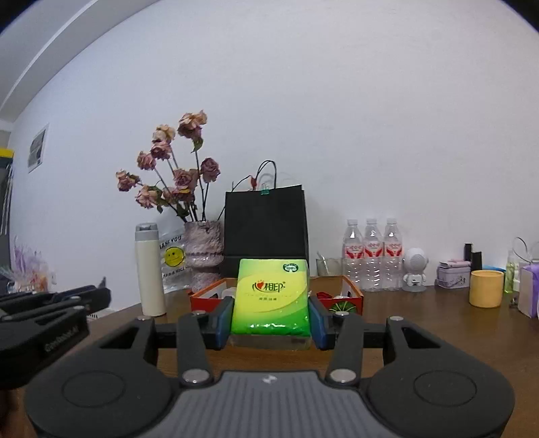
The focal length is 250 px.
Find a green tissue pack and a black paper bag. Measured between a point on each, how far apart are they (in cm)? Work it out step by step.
Green tissue pack: at (272, 292), depth ≈ 13.6 cm
Black paper bag: at (264, 222), depth ≈ 73.2 cm
Difference across the image ≈ 8.8 cm
Depth difference = 73.2 - 13.6 = 59.6 cm
Straight-line distance = √(difference across the image² + depth difference²) = √(8.8² + 59.6²) = 60.2 cm
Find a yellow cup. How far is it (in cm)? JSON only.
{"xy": [481, 294], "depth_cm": 41.9}
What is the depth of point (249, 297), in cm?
13.5
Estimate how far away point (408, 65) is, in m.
0.669
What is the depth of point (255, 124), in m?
0.825
